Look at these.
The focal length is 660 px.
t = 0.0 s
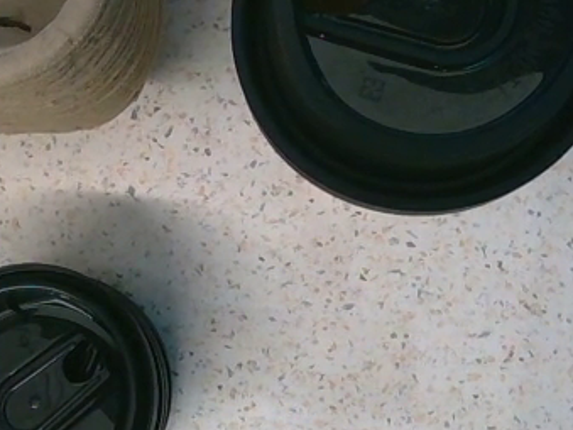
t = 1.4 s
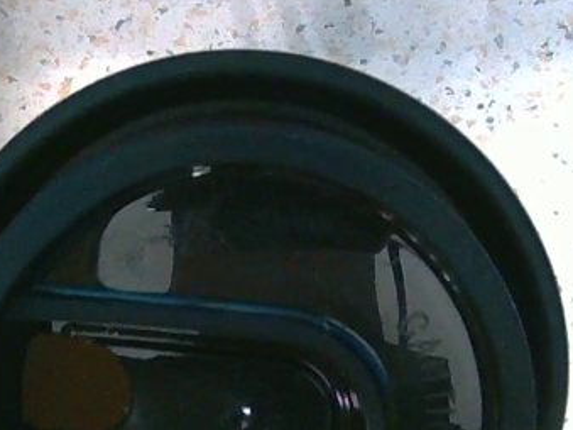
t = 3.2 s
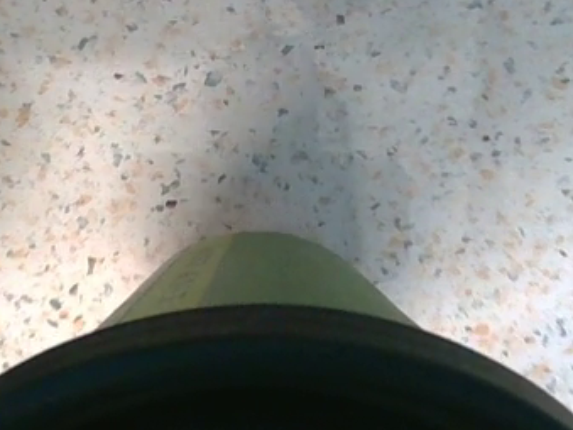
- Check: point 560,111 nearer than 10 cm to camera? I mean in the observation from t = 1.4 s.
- no
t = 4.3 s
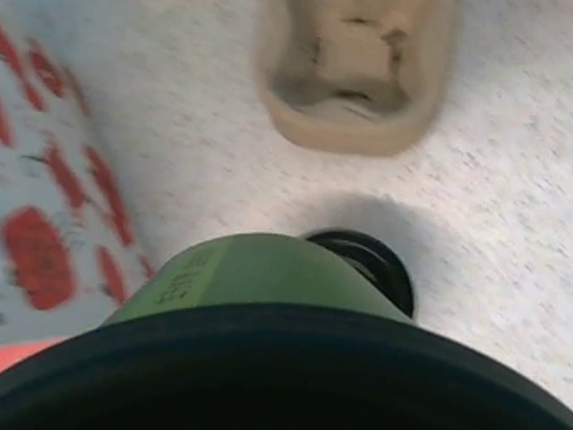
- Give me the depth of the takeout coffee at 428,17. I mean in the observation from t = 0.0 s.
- 14.7 cm
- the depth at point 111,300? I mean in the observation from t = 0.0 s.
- 21.5 cm
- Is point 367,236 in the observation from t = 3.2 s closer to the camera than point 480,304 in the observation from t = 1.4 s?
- no
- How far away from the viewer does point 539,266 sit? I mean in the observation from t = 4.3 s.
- 42.9 cm
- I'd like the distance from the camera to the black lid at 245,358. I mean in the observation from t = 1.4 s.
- 8.8 cm
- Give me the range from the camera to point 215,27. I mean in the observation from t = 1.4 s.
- 19.1 cm
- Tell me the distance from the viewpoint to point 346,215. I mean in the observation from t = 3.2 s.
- 17.8 cm
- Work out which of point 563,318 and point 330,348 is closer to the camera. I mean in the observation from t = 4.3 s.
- point 330,348
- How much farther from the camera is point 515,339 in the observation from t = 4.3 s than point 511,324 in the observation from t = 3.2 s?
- 23.9 cm
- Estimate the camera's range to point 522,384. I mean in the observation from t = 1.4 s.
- 8.3 cm
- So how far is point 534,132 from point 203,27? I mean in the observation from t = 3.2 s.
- 8.9 cm
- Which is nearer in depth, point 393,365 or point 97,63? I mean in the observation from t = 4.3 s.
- point 393,365
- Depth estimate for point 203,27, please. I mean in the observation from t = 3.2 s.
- 16.8 cm
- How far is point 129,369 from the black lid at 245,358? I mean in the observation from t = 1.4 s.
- 1.6 cm
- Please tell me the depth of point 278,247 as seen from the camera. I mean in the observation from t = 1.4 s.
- 8.6 cm
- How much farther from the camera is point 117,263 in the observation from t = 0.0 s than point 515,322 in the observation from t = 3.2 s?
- 8.1 cm
